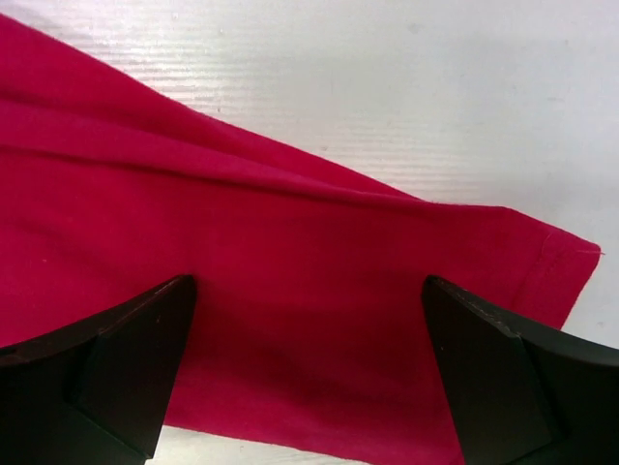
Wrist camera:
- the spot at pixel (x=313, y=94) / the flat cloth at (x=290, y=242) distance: 5.9 centimeters.
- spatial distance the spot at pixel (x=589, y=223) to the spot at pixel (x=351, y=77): 12.9 centimeters.
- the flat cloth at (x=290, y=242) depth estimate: 14.7 centimeters.
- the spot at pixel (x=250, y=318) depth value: 14.9 centimeters.
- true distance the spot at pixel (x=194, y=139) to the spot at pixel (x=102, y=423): 9.5 centimeters.
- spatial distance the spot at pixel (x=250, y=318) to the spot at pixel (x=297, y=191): 5.3 centimeters.
